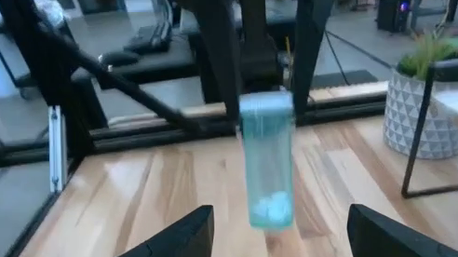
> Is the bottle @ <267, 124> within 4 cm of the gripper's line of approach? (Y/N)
Y
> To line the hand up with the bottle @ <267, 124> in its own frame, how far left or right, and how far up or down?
It's 0.5 cm to the left and 2.6 cm up in the gripper's frame.
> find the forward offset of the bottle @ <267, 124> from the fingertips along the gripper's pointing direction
3.7 cm from the fingertips.
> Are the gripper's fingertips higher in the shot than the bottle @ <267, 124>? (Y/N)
N.
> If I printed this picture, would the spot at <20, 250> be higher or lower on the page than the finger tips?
In the picture, the spot at <20, 250> appears lower than the finger tips.
